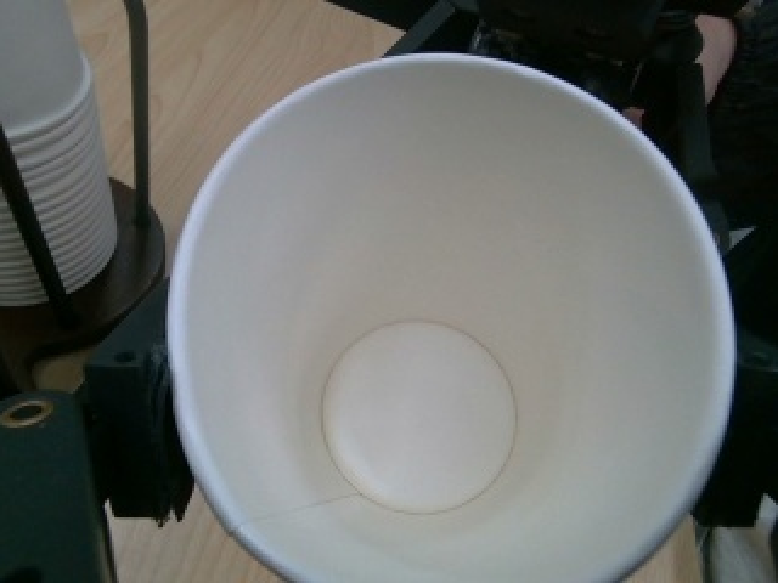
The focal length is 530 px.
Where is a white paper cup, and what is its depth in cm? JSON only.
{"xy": [450, 324], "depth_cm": 13.4}
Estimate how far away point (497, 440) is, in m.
0.121
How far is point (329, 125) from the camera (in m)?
0.081
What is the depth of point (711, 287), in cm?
6.7
